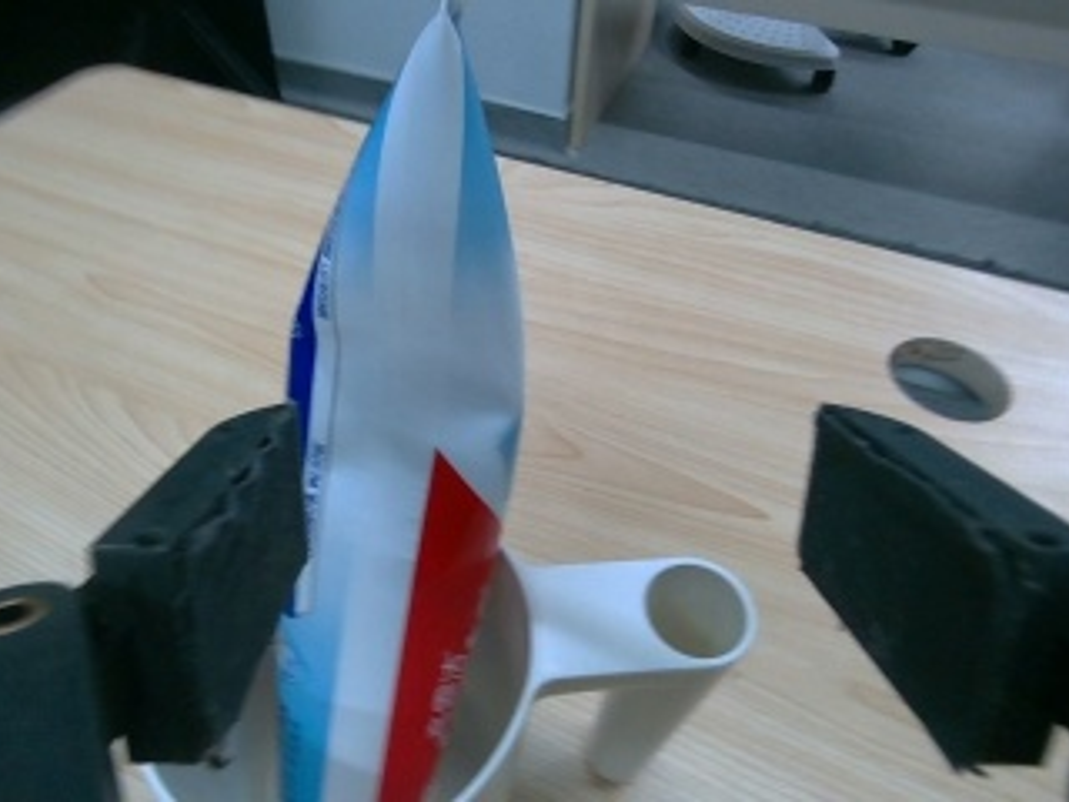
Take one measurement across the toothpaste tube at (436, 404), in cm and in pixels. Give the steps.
True size ~ 3.4 cm
Opposite edges: (296, 399), (520, 408)
Apparent size = sqrt((520 - 296)**2 + (408 - 399)**2) = 224 px
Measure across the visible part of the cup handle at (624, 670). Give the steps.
True size ~ 3.5 cm
Opposite edges: (534, 675), (727, 666)
Apparent size = sqrt((727 - 534)**2 + (675 - 666)**2) = 193 px
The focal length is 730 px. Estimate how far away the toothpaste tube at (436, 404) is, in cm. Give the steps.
Depth = focal length * true size / apparent size = 730 * 3.4 / 224 = 11.1 cm
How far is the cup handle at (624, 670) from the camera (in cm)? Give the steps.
Depth = focal length * true size / apparent size = 730 * 3.5 / 193 = 13.2 cm
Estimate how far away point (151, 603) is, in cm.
6.2
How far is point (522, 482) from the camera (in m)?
0.28
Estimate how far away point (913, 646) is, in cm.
7.6
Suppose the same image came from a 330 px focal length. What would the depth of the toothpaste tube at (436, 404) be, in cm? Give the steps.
Depth = focal length * true size / apparent size = 330 * 3.4 / 224 = 5.0 cm
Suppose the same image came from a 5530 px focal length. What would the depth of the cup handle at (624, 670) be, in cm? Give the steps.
Depth = focal length * true size / apparent size = 5530 * 3.5 / 193 = 100.3 cm
